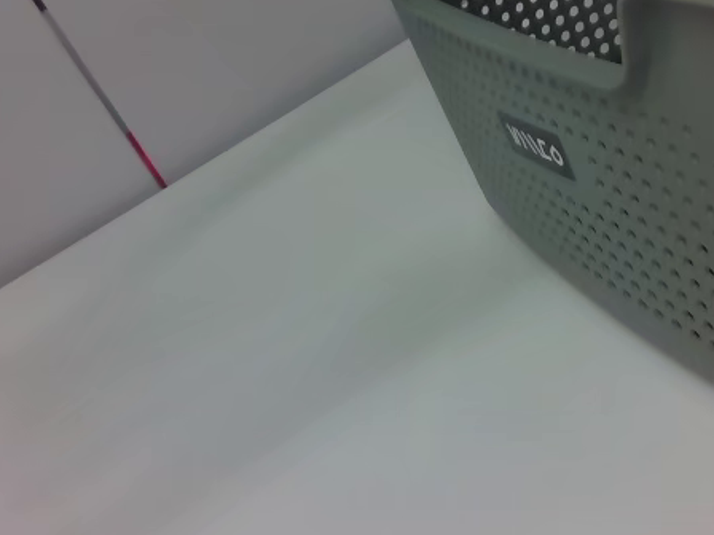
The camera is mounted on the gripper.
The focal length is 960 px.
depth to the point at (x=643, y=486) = 0.37 m
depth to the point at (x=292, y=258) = 0.63 m
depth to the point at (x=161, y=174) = 0.84 m
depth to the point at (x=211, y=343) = 0.60 m
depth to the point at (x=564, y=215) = 0.42 m
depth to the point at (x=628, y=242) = 0.37 m
